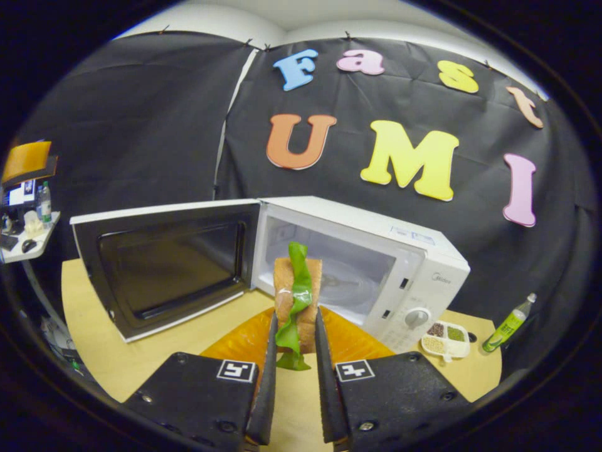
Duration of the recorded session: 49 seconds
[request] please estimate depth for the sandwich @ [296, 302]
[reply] ~12.0 centimeters.
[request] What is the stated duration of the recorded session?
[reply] The recorded session lasted 49 seconds.
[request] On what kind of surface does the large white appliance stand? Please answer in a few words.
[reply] A light wood-coloured tabletop.
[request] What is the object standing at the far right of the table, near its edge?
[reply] It is a bottle with a green label.
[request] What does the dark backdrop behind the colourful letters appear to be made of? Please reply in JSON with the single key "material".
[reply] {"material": "fabric"}
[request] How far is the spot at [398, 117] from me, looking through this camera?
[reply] ~60.4 centimeters.
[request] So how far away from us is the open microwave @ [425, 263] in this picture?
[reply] ~26.2 centimeters.
